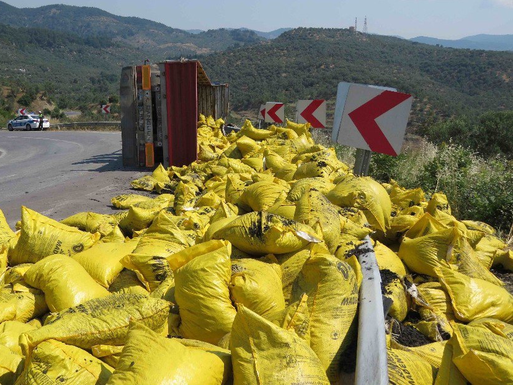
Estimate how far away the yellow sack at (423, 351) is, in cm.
217.6
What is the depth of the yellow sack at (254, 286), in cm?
230.5
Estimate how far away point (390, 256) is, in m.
3.096
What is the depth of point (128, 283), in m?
2.896
